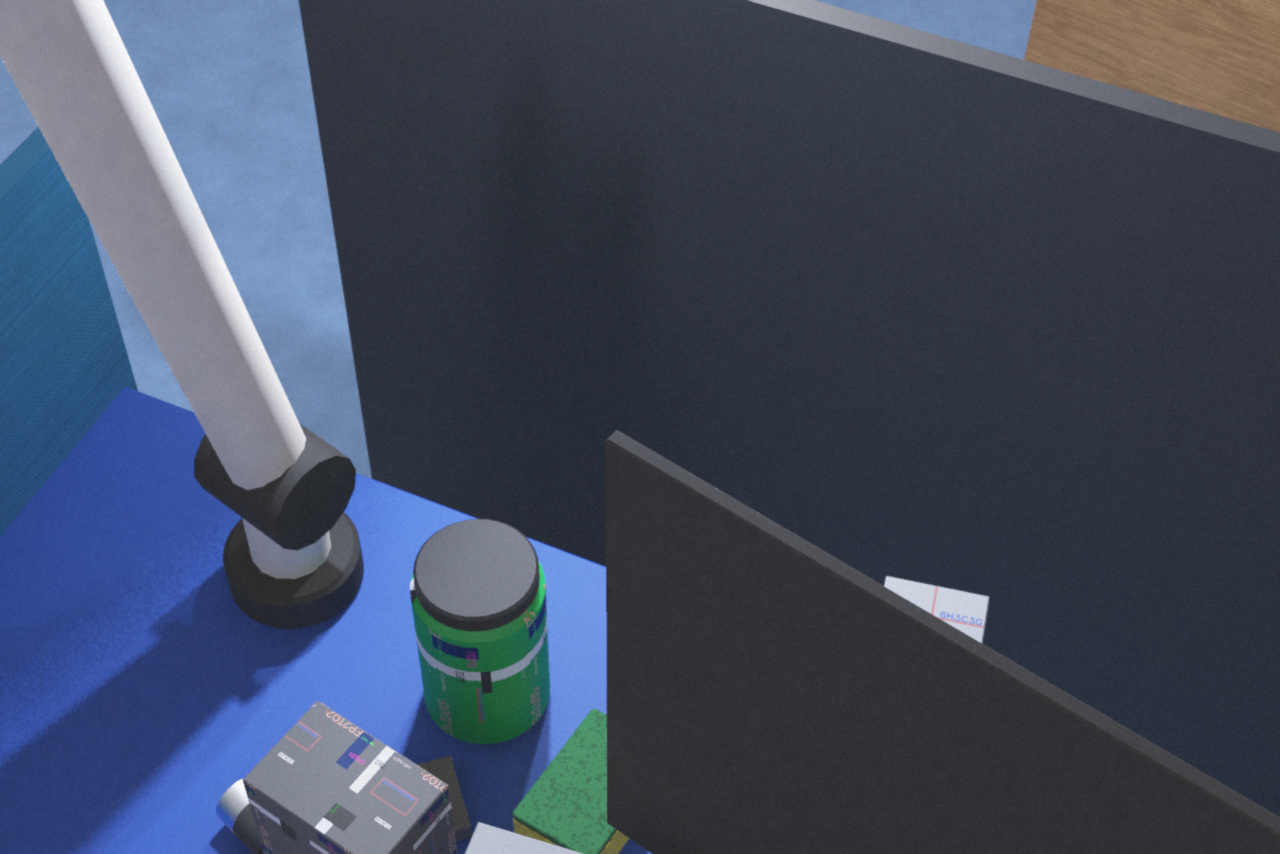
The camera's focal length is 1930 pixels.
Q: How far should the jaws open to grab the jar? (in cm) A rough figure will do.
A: 8 cm
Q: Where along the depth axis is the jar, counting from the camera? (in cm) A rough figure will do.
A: 117 cm
